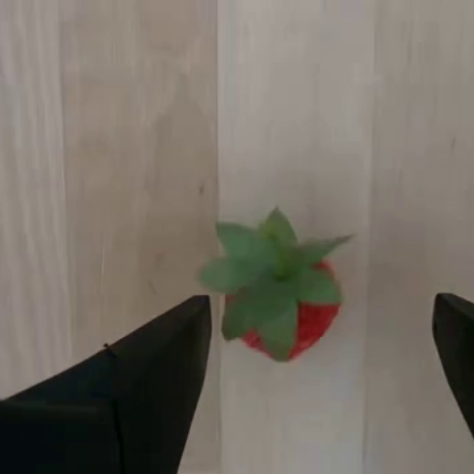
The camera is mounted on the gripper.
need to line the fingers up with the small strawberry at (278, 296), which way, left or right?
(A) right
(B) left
B
